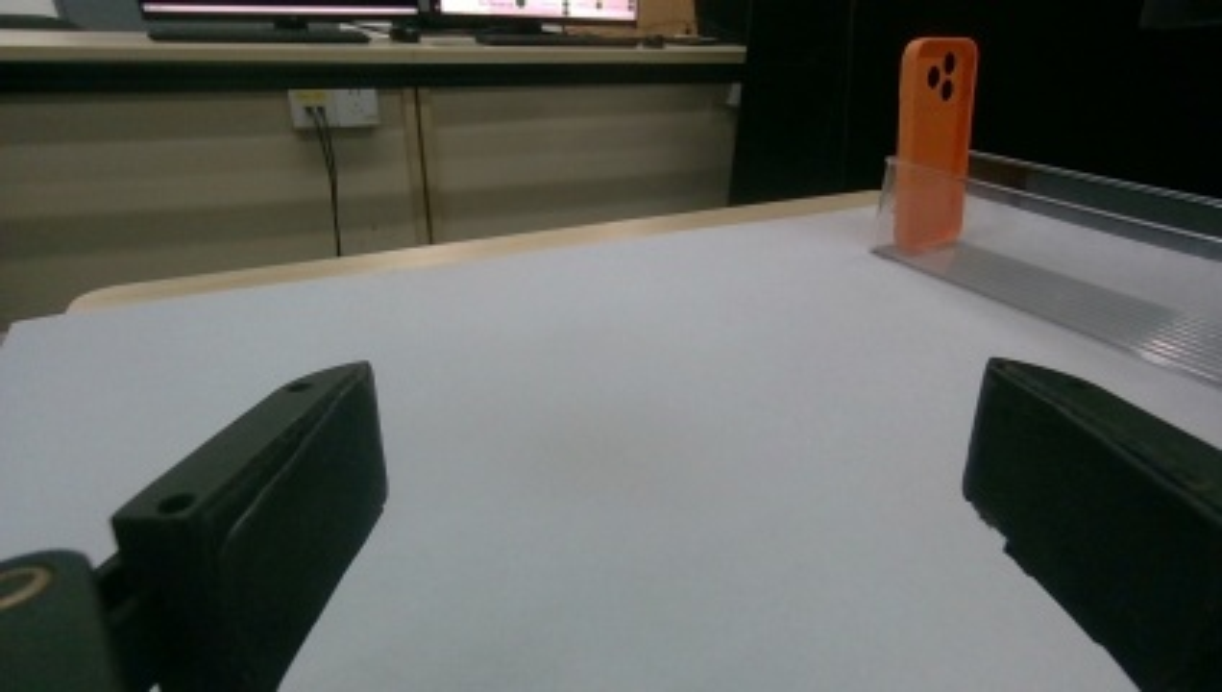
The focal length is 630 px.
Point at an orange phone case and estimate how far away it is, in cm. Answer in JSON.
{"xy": [940, 59], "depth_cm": 46.3}
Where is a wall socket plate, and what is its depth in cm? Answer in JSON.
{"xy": [350, 105], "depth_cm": 131.4}
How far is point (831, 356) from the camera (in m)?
0.342
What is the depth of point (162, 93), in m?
1.158
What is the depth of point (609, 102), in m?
1.651
